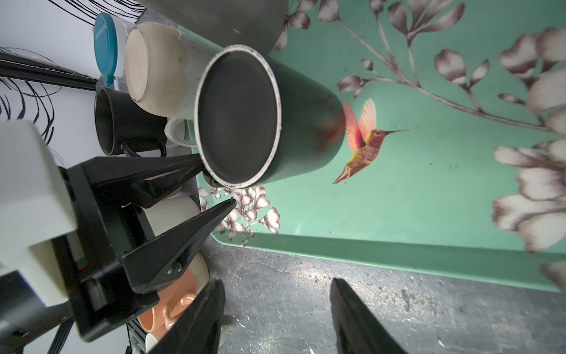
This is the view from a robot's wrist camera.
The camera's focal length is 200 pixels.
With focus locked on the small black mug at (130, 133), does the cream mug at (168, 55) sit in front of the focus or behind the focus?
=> in front of the focus
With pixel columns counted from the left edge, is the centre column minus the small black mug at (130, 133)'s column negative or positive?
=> positive
